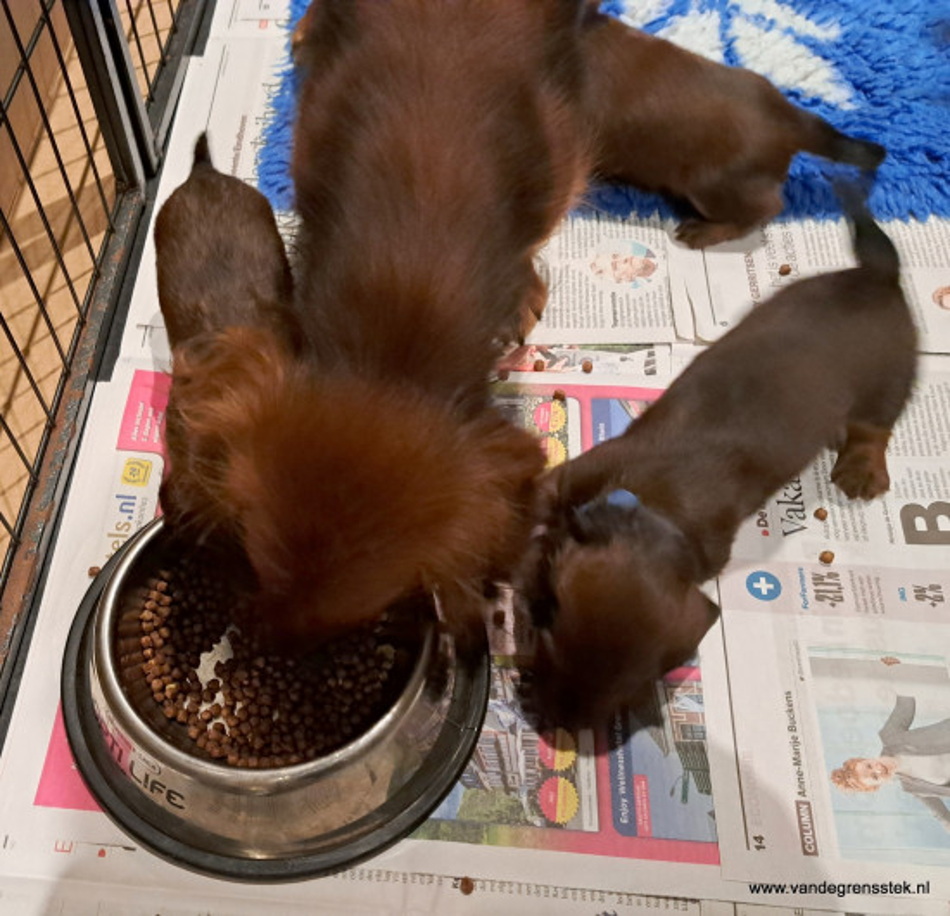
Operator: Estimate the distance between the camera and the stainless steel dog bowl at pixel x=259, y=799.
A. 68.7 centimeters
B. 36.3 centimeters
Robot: A
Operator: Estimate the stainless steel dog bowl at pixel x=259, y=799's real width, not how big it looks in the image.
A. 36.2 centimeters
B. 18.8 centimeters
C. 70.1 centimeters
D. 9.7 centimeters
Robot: B
